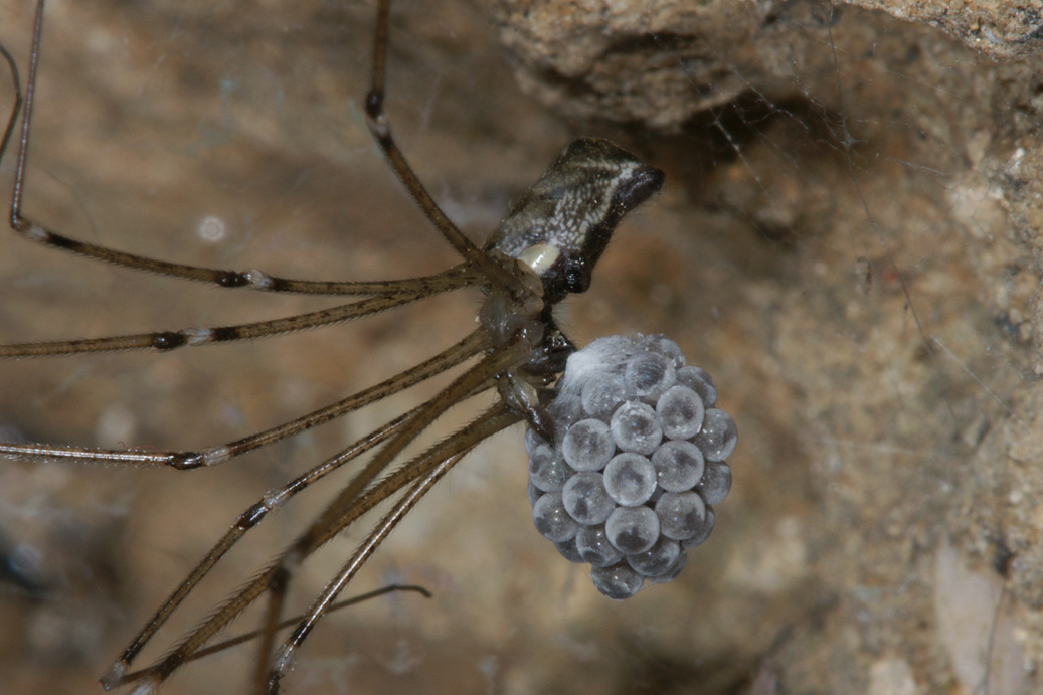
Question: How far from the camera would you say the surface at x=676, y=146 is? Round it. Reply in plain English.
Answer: 0.02 m.

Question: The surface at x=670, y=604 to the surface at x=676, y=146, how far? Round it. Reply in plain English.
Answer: Looks like 0.01 m.

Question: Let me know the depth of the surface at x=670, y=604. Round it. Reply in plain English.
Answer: Looks like 0.02 m.

